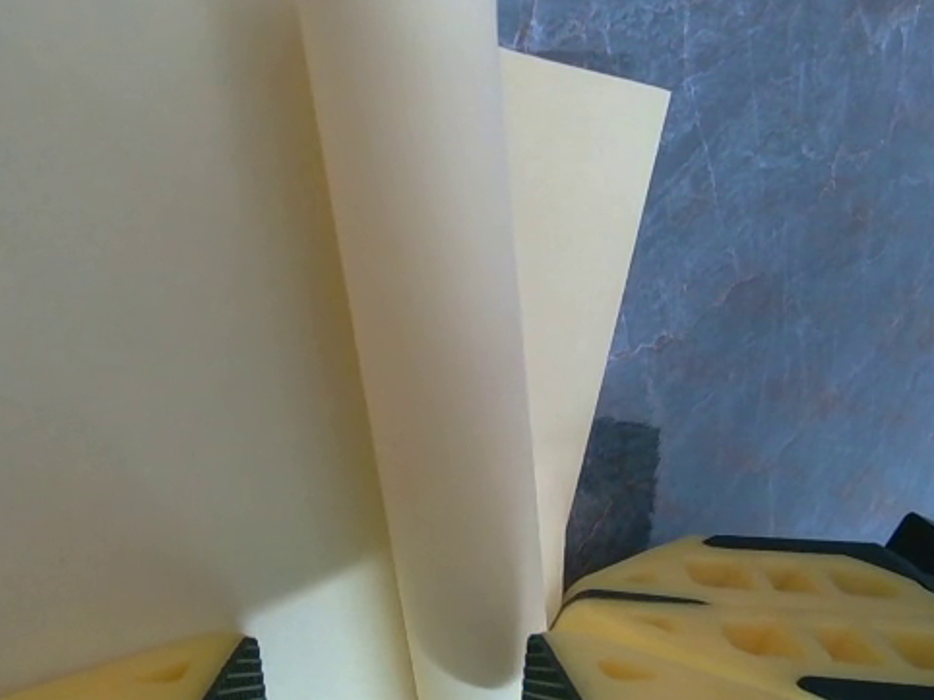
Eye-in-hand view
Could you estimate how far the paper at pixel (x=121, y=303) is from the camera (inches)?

About 2.8 inches.

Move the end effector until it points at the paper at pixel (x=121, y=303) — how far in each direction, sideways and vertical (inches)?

1.0 inches to the left, then 1.9 inches up.

